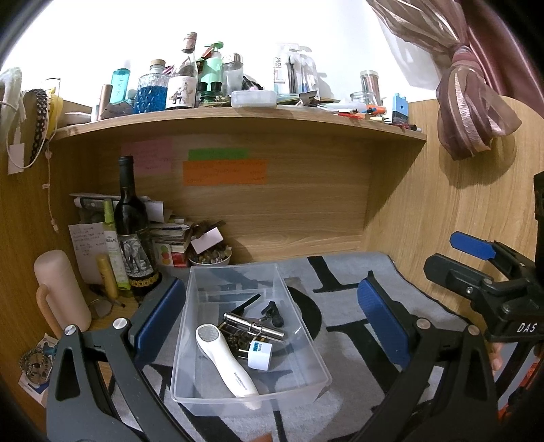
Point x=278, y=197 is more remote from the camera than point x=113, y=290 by 0.212 m.
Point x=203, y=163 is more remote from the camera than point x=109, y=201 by 0.170 m.
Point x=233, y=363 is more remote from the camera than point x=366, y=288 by 0.123 m.
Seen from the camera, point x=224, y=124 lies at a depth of 0.345 m.
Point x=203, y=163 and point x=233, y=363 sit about 0.437 m from each other.
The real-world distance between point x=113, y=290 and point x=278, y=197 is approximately 0.475 m.
